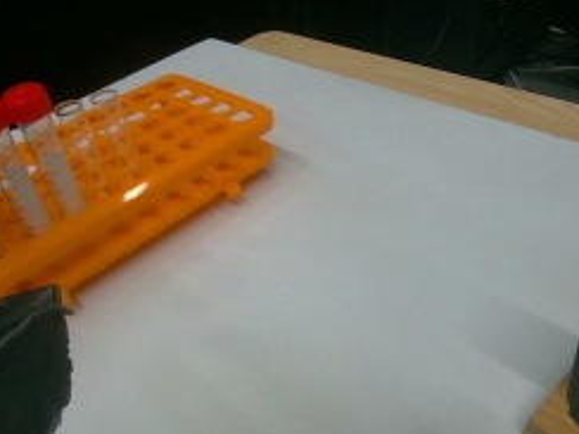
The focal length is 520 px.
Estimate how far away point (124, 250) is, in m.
0.32
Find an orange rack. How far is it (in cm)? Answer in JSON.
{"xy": [198, 129], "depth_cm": 35.2}
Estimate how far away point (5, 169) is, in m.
0.26
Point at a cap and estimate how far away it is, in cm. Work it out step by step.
Position in the image: (27, 96)
Opposite edges: (7, 111), (46, 92)
Apparent size = √((46 - 7)² + (111 - 92)²) = 43 px
Real size ≈ 2.0 cm
Depth = focal length × real size / apparent size = 520 × 2.0 / 43 = 24.2 cm
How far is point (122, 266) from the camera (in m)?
0.33
